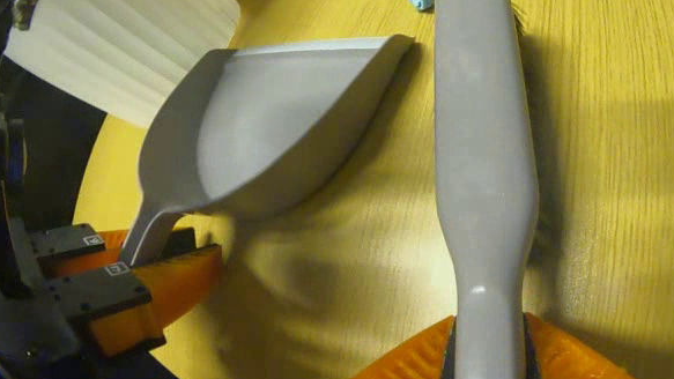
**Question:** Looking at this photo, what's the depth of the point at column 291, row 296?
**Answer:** Approx. 206 mm

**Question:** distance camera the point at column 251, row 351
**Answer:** Approx. 217 mm

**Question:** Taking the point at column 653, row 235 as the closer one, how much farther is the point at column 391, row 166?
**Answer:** Approx. 82 mm

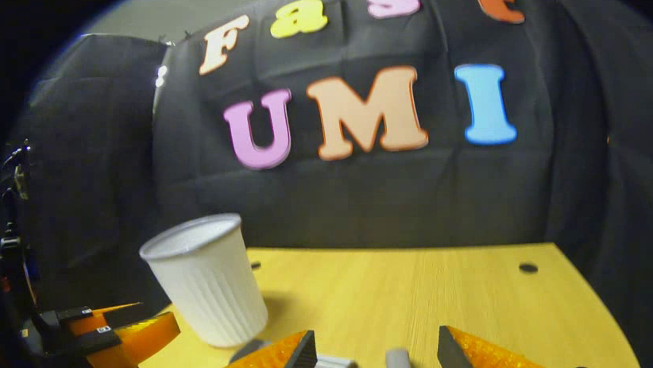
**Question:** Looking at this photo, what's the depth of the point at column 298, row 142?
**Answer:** Approx. 751 mm

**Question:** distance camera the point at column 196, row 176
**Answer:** Approx. 917 mm

